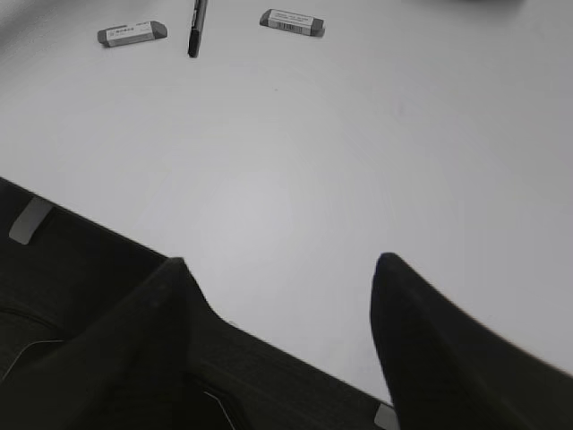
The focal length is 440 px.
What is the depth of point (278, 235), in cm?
35.3
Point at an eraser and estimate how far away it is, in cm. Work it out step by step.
Pixel: (149, 30)
Opposite edges: (97, 39), (165, 27)
Apparent size = √((165 − 97)² + (39 − 27)²) = 69 px
Physical size ≈ 6.5 cm
Depth = focal length × physical size / apparent size = 440 × 6.5 / 69 = 41.4 cm
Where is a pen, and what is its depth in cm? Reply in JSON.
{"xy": [200, 21], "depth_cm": 44.2}
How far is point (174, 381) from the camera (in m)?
0.105
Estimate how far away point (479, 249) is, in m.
0.347
